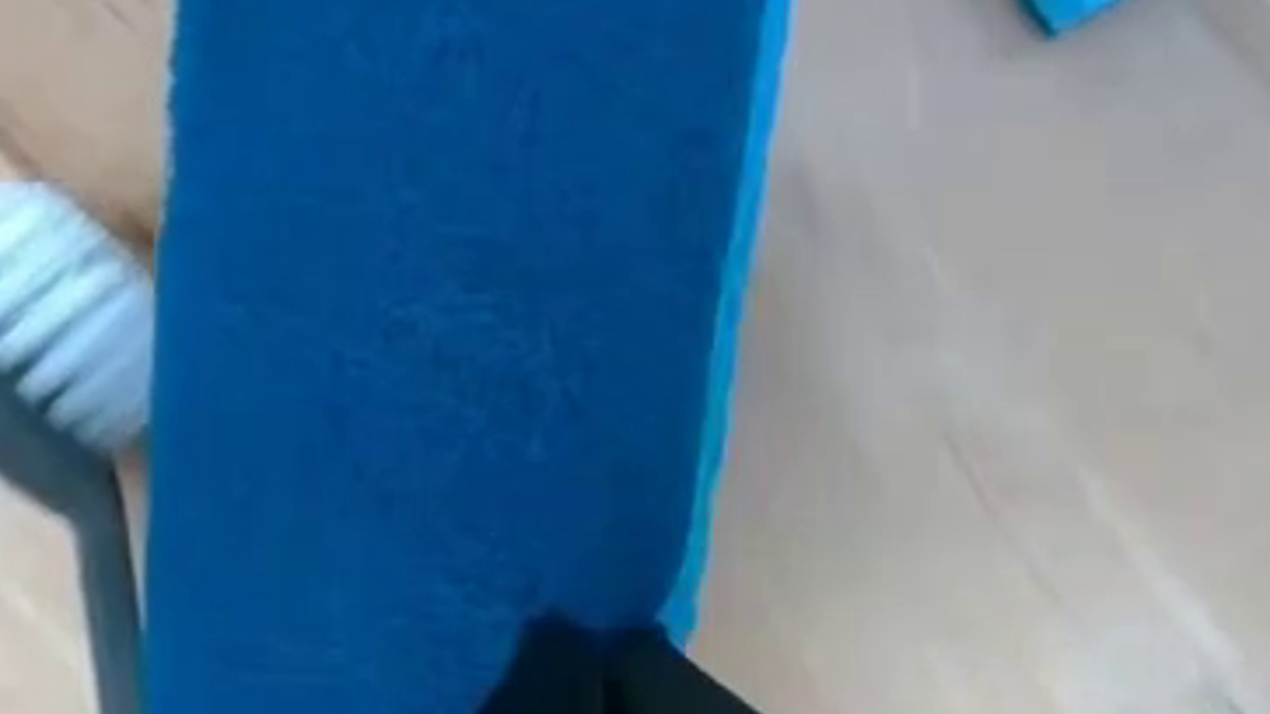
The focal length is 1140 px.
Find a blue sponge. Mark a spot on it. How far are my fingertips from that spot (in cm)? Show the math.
Where the fingertips would meet: at (603, 684), depth ~ 11.0 cm
Blue sponge: at (477, 50), depth ~ 10.1 cm
Forward = object depth - fingertip depth = 10.1 - 11.0 = -0.9 cm
Right of the fingertips ~ -1.2 cm
Down from the fingertips ~ -5.8 cm
Straight-line distance = sqrt(forward**2 + right**2 + down**2) = sqrt((-0.9)**2 + (-1.2)**2 + (-5.8)**2) = 6.0 cm
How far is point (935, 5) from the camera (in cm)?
14.2
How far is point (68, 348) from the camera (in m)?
0.137
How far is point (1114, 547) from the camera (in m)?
0.150
